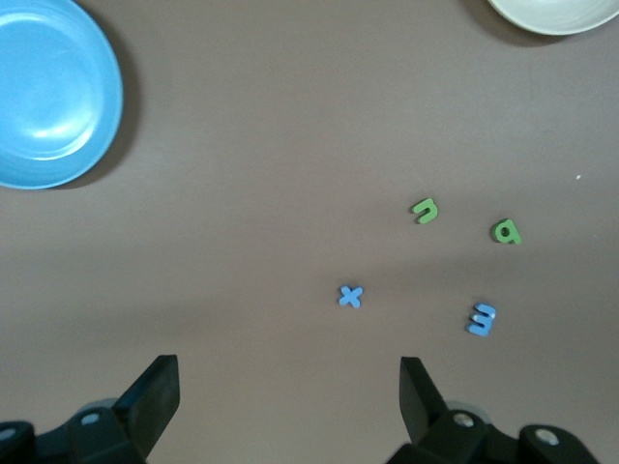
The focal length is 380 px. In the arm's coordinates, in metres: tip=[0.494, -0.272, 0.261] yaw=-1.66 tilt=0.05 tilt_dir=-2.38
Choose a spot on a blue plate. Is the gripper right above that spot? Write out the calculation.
Blue plate: at (61, 81)
Spot straight below the gripper: (294, 261)
Error right in the picture ≈ -0.235 m
Error up in the picture ≈ 0.199 m
Picture right, in the arm's axes = (cos(yaw), sin(yaw)) = (cos(-1.66), sin(-1.66)) = (-0.089, -0.996)
Picture up, in the arm's axes = (-sin(yaw), cos(yaw)) = (0.996, -0.089)
Move = error right * picture right + error up * picture up = -0.235 * (-0.089, -0.996) + 0.199 * (0.996, -0.089) = (0.219, 0.216) m
New position = tip + move = (0.494, -0.272) + (0.219, 0.216) = (0.713, -0.056) m
Distance to move = sqrt(0.219^2 + 0.216^2) = 0.308 m
Lined up (within 0.02 m)? 0.308 >= 0.02, so no
